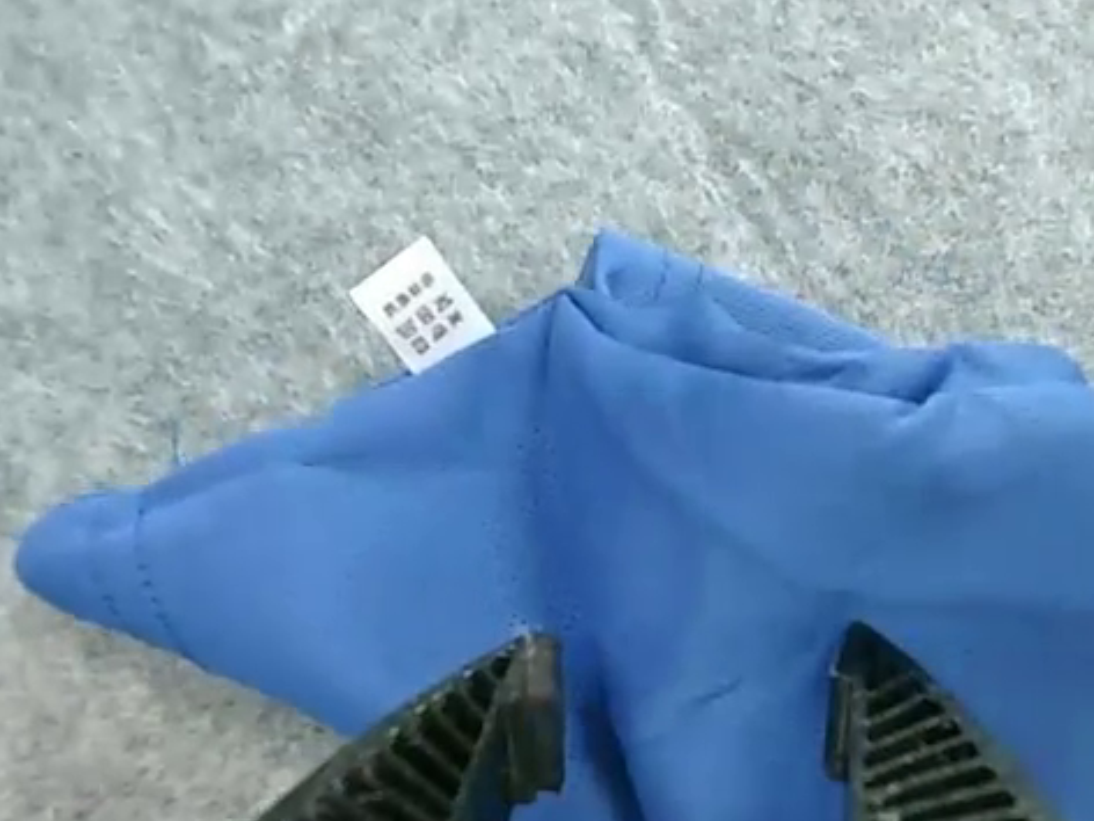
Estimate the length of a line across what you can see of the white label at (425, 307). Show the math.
Real span ≈ 1.5 cm
Edges: (385, 338), (459, 282)
Span in the image = √((459 − 385)² + (338 − 282)²) = 93 px
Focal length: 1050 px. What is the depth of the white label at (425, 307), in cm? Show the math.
Depth = focal length × real span ÷ span in the image = 1050 × 1.5 ÷ 93 = 16.9 cm
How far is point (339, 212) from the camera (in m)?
0.167
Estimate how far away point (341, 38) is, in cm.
17.0
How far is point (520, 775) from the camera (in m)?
0.117
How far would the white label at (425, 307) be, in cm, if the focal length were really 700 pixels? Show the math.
Depth = focal length × real span ÷ span in the image = 700 × 1.5 ÷ 93 = 11.3 cm
